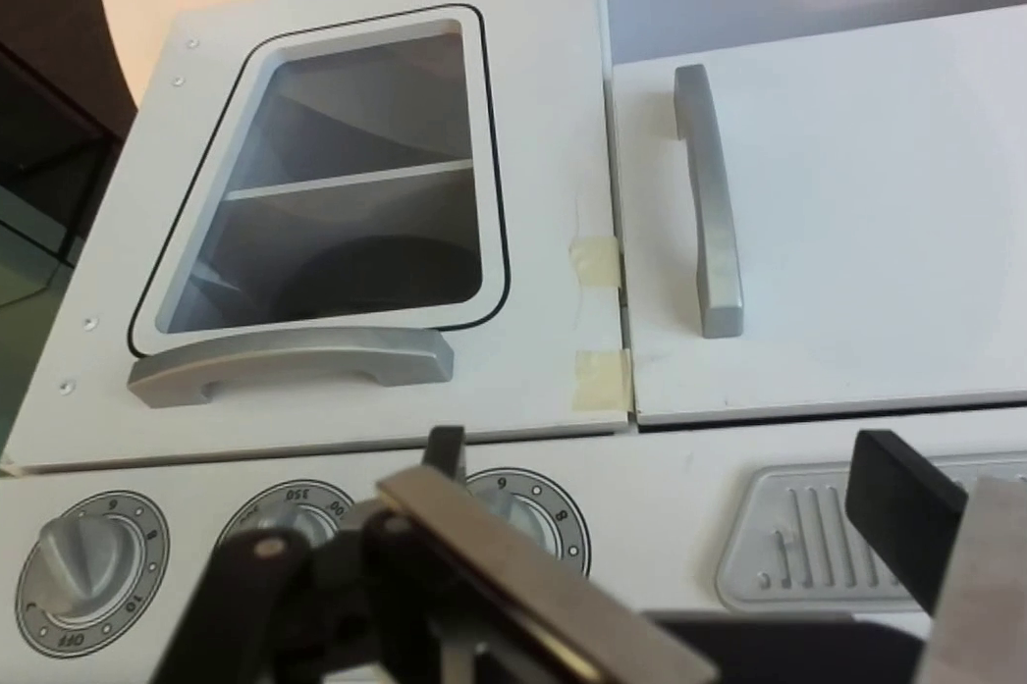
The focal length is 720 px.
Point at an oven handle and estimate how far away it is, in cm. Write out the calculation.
Position in the image: (291, 362)
Edges: (129, 376), (450, 347)
Size in pixels = sqrt((450 - 129)^2 + (376 - 347)^2) = 322 px
Actual size: about 12.0 cm
Distance from the camera = focal length * actual size / size in pixels = 720 * 12.0 / 322 = 26.8 cm
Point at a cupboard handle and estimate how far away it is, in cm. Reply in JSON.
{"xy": [711, 201], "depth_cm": 24.5}
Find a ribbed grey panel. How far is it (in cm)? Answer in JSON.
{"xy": [805, 545], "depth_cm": 20.8}
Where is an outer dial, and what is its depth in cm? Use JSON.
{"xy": [80, 564], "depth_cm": 24.1}
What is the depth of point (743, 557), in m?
0.210
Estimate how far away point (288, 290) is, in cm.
35.6
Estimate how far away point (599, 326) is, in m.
0.259
